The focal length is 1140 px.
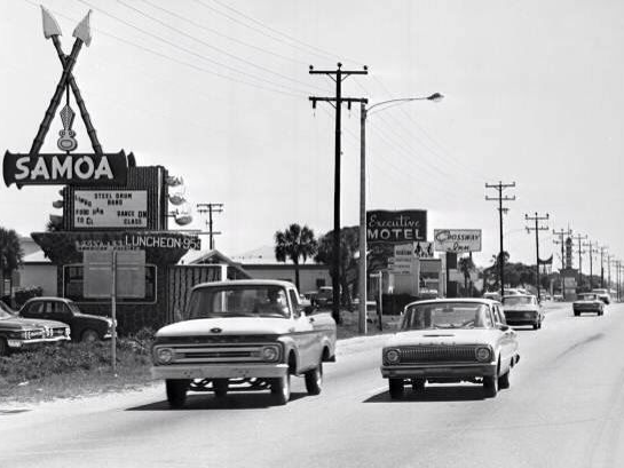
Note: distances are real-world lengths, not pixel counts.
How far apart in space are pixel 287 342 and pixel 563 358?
13459 millimetres

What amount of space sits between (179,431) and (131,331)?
103ft

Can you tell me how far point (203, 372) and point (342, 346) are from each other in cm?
2084

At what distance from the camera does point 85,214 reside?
45295 millimetres

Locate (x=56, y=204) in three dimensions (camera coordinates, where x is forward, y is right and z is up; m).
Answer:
(47.98, -10.73, 1.25)

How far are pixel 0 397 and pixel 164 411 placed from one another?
406cm

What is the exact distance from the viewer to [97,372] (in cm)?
2354

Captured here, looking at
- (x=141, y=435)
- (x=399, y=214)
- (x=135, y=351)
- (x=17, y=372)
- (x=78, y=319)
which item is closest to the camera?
(x=141, y=435)

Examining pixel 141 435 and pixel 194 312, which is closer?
pixel 141 435

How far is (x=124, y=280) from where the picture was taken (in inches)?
929

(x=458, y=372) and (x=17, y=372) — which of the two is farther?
(x=17, y=372)

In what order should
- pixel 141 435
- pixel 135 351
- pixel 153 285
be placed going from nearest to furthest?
pixel 141 435
pixel 135 351
pixel 153 285

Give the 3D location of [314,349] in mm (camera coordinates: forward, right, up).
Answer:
(18359, 37, -1861)

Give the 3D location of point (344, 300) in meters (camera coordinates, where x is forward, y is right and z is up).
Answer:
(79.00, 2.22, -4.60)

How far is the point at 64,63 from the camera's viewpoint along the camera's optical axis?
153 ft

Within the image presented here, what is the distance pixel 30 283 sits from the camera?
78.0 meters

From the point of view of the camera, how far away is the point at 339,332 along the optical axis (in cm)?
4381

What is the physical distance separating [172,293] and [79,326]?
8.28m

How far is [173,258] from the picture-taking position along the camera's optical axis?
4479 centimetres

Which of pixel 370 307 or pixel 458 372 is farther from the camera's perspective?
pixel 370 307

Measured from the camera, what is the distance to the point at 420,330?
18.4m

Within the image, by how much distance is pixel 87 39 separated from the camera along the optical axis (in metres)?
47.0

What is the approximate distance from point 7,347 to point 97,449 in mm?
18236
